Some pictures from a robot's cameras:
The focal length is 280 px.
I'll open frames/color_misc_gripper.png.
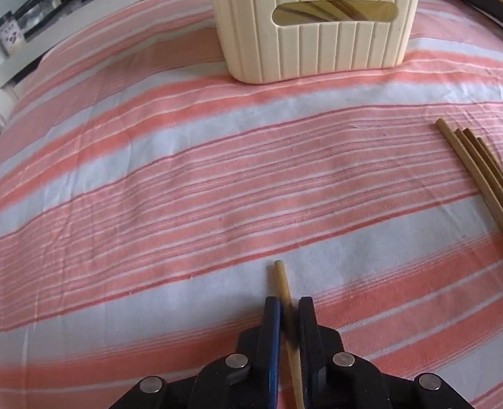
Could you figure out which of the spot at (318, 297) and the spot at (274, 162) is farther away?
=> spot at (274, 162)
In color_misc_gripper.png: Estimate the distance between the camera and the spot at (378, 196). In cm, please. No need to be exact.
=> 14
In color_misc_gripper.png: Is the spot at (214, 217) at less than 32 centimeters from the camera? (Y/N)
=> Y
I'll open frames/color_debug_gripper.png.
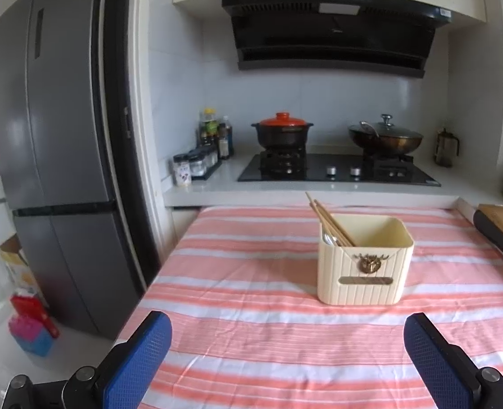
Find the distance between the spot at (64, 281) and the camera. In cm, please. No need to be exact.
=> 116
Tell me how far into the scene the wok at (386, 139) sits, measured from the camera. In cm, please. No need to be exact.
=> 92
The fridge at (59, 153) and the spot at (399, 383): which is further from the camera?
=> fridge at (59, 153)
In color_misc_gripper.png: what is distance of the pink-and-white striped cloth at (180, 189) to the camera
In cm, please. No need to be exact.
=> 16
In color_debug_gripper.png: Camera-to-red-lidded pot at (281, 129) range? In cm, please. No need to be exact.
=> 103
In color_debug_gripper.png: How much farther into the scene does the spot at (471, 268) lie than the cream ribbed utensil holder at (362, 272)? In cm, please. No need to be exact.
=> 7
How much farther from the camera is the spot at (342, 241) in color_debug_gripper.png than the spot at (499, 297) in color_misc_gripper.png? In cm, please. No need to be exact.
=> 40
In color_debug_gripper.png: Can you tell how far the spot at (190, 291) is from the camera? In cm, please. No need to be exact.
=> 52
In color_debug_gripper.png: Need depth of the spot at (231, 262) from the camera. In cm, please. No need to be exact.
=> 61
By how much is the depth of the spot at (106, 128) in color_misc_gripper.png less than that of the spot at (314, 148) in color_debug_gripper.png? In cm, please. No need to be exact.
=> 116
